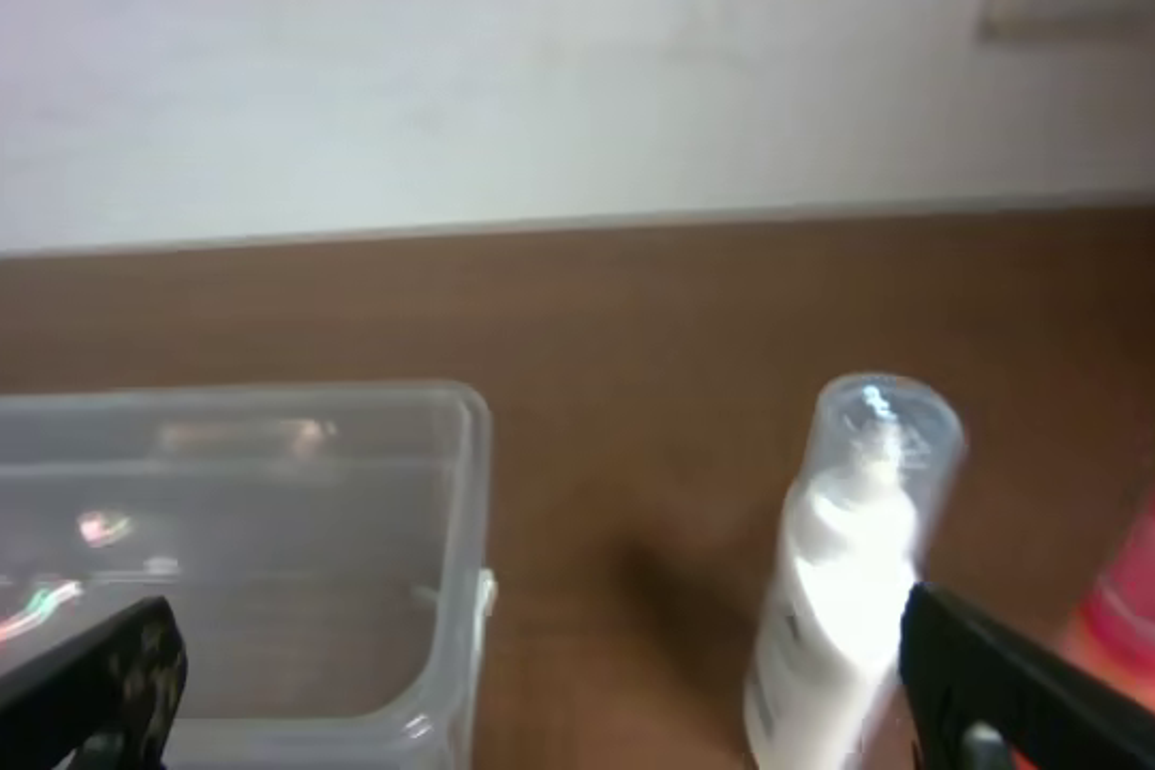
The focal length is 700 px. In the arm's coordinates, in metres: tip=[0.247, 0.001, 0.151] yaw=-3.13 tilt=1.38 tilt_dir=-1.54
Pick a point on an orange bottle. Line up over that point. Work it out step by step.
Orange bottle: at (1143, 589)
Going straight down, the gripper lands: below the picture
Error right in the picture: about 0.152 m
Error up in the picture: about 0.054 m
Picture right, in the arm's axes = (cos(yaw), sin(yaw)) = (cos(-3.13), sin(-3.13)) = (-1.000, -0.012)
Picture up, in the arm's axes = (-sin(yaw), cos(yaw)) = (0.012, -1.000)
Move = error right * picture right + error up * picture up = 0.152 * (-1.000, -0.012) + 0.054 * (0.012, -1.000) = (-0.151, -0.056) m
Goal = tip + move = (0.247, 0.001) + (-0.151, -0.056) = (0.096, -0.055) m
Length of the move = sqrt((-0.151)^2 + (-0.056)^2) = 0.161 m
Lined up already (within 0.02 m)? 0.161 >= 0.02, so no
